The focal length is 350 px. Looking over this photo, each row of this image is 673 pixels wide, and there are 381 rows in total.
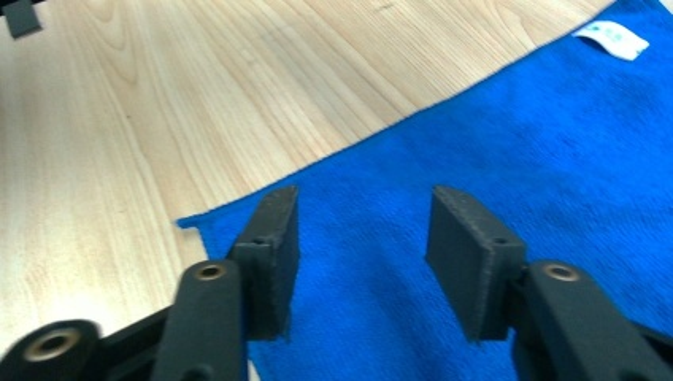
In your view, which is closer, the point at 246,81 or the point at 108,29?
the point at 246,81

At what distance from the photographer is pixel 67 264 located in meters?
0.161

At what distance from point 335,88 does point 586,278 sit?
0.549ft

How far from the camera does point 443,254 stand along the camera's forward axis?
0.091 m

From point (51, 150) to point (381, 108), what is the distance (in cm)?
19.0

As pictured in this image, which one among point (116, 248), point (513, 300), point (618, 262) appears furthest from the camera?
point (116, 248)

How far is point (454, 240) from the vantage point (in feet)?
0.277

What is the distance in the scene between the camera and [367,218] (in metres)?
0.160

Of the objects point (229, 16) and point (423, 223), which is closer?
point (423, 223)

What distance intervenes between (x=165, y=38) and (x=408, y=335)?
244 millimetres

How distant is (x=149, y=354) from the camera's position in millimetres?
61

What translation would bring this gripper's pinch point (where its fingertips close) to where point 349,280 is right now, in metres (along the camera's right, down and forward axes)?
(-0.003, 0.032, 0.034)

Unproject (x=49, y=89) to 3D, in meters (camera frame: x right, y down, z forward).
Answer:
(-0.185, -0.065, 0.221)

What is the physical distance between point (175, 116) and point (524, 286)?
0.199 meters

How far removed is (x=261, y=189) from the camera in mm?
172

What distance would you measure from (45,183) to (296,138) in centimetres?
13.7

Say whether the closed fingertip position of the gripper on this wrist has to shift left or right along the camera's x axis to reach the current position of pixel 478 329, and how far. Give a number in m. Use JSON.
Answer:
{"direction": "right", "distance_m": 0.022}

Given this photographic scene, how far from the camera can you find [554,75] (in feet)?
0.642

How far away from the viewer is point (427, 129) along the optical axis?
0.602 feet

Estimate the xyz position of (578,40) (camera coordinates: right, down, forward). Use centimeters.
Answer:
(14.6, -9.0, 20.6)

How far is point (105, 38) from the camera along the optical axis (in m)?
0.245

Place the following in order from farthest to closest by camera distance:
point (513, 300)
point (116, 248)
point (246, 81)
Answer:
point (246, 81) → point (116, 248) → point (513, 300)

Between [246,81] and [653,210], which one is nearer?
[653,210]

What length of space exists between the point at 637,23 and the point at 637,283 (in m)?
0.171

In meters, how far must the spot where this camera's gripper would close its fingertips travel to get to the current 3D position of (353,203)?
0.051

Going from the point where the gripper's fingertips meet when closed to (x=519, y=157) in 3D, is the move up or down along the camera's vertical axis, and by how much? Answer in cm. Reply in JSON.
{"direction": "up", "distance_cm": 2.2}

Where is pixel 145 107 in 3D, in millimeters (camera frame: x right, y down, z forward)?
(-116, -50, 208)
